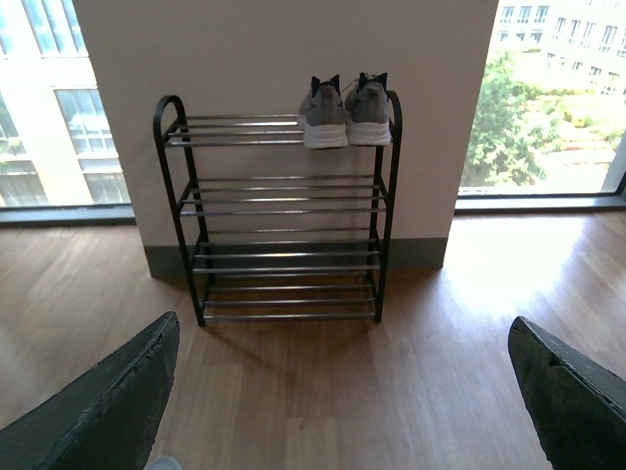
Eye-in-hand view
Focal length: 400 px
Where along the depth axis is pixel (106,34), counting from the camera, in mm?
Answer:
836 mm
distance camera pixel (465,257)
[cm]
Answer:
124.7 cm
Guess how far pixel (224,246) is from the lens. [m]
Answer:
1.144 m
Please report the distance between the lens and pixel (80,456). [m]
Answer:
0.062 m
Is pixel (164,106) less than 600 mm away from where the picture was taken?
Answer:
No
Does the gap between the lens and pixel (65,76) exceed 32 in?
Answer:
Yes
